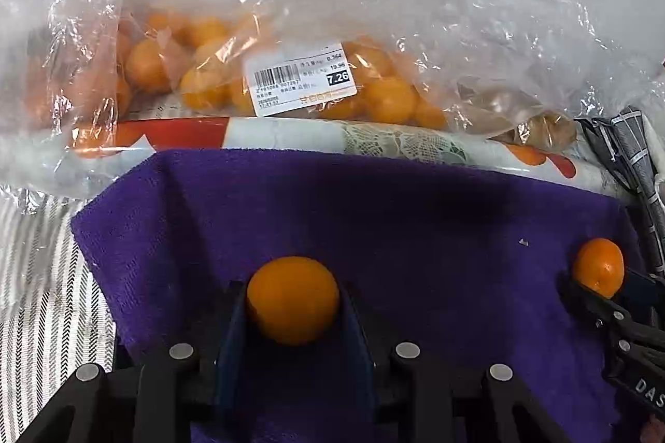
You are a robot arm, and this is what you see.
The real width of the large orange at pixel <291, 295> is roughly 0.032 m.
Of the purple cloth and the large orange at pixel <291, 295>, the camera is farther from the purple cloth.
